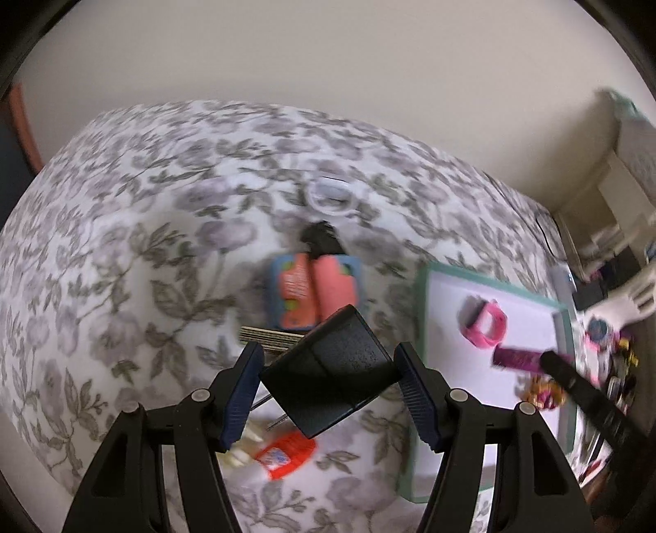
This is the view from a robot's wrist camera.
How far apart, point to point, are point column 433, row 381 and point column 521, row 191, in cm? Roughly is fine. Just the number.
64
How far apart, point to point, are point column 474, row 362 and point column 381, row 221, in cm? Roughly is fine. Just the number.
20
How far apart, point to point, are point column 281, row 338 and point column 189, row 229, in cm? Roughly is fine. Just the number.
16
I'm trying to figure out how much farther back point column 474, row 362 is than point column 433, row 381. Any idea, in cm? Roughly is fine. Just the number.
15
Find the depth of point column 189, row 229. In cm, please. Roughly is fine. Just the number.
25
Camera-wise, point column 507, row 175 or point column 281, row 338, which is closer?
point column 281, row 338
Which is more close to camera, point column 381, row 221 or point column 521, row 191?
point column 381, row 221
